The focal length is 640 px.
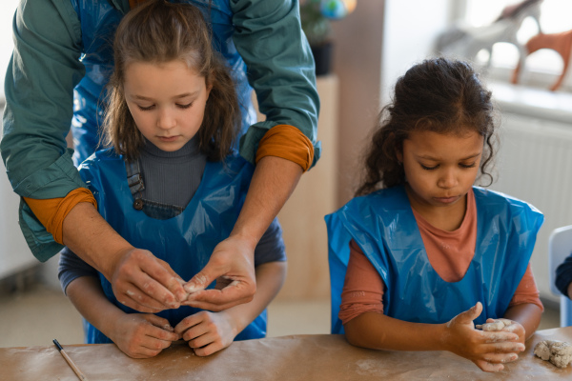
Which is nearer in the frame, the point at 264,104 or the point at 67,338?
the point at 264,104

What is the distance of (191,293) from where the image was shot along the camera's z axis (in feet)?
3.43

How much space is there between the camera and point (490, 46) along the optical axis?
2.72 metres

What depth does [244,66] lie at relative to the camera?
1.42 m

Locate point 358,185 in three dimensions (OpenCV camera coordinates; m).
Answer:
(0.17, -0.01, 1.51)

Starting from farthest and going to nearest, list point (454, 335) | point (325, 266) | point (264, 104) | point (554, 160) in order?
1. point (325, 266)
2. point (554, 160)
3. point (264, 104)
4. point (454, 335)

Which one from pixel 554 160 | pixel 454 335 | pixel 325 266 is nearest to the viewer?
pixel 454 335

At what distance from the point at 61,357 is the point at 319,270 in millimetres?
1908

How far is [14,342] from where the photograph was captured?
2520 mm

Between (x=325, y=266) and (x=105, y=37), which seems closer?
(x=105, y=37)

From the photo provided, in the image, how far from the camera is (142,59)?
43.9 inches

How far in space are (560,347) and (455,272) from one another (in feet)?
0.83

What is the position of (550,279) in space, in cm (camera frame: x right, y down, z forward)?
(65, 22, 157)

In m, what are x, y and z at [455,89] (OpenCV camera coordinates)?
(0.33, -0.20, 1.25)

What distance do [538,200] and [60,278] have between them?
1.95m

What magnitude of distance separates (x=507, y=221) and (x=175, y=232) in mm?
695

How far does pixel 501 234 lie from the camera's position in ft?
4.41

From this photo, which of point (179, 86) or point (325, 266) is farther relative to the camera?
point (325, 266)

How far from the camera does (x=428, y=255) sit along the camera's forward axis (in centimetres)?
132

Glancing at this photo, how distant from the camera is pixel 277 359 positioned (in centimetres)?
115

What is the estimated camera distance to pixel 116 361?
1119 mm

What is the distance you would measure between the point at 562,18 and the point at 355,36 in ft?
2.90

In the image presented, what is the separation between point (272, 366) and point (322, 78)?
1.80 metres
